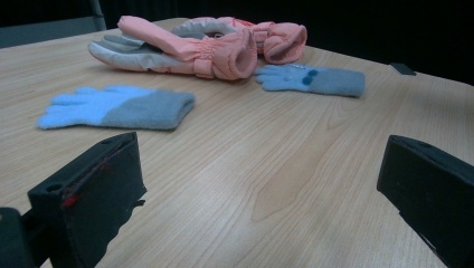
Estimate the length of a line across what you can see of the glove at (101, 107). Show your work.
Real size ≈ 13.7 cm
Endpoints: (48, 107), (191, 107)
Size in pixels = 191 - 48 = 143 px
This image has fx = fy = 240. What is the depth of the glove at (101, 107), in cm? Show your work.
Distance = focal length × real size / size in pixels = 240 × 13.7 / 143 = 23.0 cm
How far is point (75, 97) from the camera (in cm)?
24.1
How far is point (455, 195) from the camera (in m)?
0.062
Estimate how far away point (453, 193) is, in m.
0.062
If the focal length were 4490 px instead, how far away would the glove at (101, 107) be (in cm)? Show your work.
Distance = focal length × real size / size in pixels = 4490 × 13.7 / 143 = 430.2 cm
